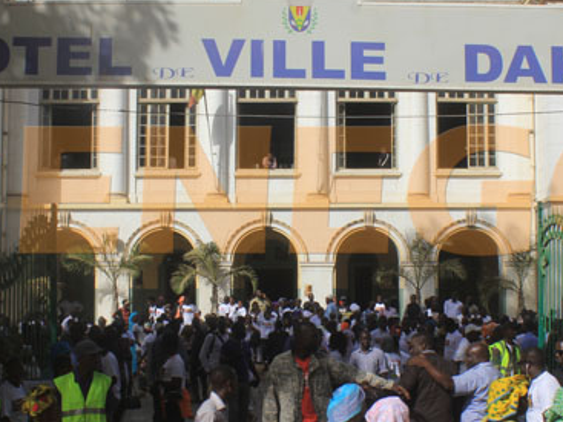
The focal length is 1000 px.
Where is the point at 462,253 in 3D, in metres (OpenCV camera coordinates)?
(5.50, 1.31, 30.42)

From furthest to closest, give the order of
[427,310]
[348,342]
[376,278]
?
[376,278]
[427,310]
[348,342]

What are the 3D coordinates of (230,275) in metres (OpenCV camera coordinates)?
(-1.47, 1.87, 29.01)

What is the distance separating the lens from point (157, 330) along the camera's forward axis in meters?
15.0

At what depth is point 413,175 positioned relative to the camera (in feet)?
96.8

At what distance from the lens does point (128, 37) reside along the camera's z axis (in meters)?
8.42

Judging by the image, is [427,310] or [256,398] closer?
[256,398]

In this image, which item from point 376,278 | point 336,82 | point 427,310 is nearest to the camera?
point 336,82

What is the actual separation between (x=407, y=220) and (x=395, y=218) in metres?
0.37

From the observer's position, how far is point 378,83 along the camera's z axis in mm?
8470

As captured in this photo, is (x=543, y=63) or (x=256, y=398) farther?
(x=256, y=398)

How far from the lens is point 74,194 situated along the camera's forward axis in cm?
2963

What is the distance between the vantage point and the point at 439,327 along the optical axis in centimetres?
1645

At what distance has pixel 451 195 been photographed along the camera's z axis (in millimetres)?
29534

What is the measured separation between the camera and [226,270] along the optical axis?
28998 mm

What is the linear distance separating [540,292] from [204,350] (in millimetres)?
5462

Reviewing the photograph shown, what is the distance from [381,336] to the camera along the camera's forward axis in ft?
46.1

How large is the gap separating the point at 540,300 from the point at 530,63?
9.27 feet

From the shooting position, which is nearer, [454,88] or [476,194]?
[454,88]

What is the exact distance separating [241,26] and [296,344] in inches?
107

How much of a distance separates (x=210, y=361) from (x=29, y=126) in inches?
694

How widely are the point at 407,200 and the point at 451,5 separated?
2095 cm

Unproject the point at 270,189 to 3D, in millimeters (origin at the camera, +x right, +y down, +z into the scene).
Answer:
(-317, -634, 29691)
